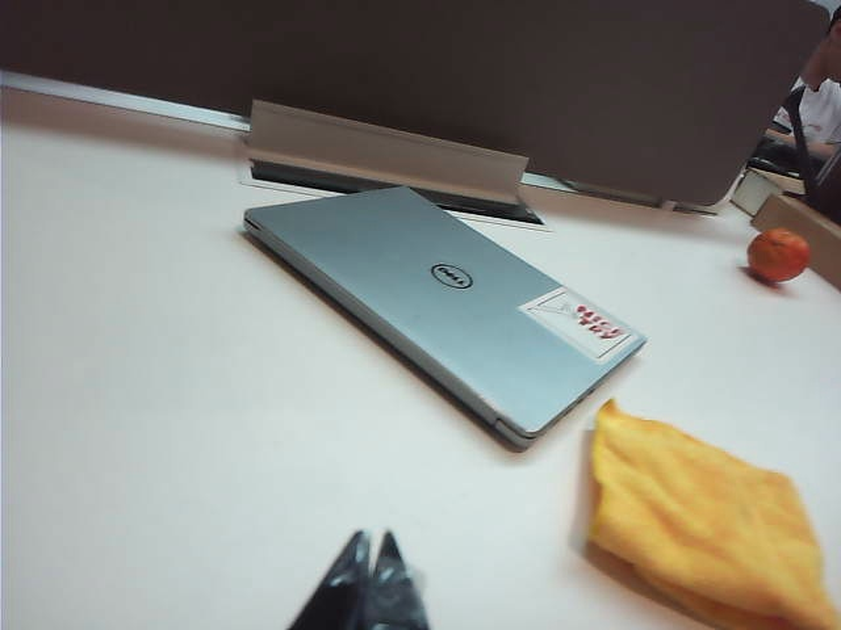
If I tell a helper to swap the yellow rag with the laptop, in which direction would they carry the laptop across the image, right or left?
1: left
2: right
2: right

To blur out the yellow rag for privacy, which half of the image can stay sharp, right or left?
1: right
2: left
2: left

